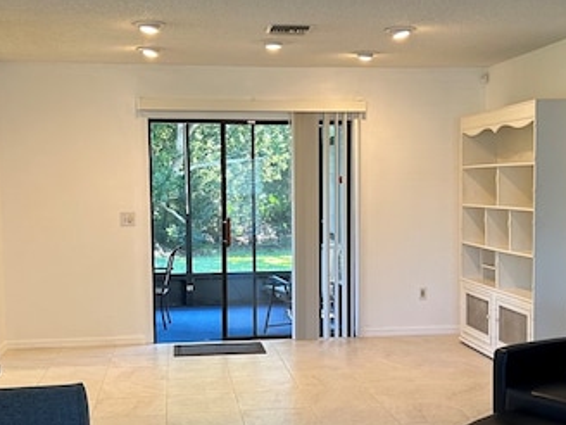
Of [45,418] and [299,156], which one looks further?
[299,156]

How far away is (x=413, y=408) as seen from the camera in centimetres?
447

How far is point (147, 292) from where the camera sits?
6364mm

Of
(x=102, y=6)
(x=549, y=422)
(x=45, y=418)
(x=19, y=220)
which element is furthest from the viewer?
(x=19, y=220)

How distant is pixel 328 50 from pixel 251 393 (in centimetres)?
262

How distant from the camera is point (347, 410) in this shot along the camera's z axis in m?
4.44

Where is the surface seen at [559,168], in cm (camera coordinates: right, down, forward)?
(191, -30, 508)

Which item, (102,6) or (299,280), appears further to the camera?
(299,280)

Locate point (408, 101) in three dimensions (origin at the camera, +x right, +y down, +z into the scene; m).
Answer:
(1.11, -0.98, 6.54)

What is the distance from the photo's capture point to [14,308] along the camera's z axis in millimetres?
6218

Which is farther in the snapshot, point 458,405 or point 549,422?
point 458,405

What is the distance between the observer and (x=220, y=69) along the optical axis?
6327mm

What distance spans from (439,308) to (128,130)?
10.5 feet

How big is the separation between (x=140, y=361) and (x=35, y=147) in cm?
201

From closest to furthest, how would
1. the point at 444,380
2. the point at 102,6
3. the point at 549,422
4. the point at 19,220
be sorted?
the point at 549,422 < the point at 102,6 < the point at 444,380 < the point at 19,220

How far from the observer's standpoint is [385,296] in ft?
21.7

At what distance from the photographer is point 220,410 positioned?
445cm

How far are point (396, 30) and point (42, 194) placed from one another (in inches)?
128

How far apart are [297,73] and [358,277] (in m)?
1.86

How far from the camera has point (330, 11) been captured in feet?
14.3

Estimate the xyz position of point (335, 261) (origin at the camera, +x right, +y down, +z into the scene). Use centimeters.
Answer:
(47, 44, 650)

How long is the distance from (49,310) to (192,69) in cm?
239

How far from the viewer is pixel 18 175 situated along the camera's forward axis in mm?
6166
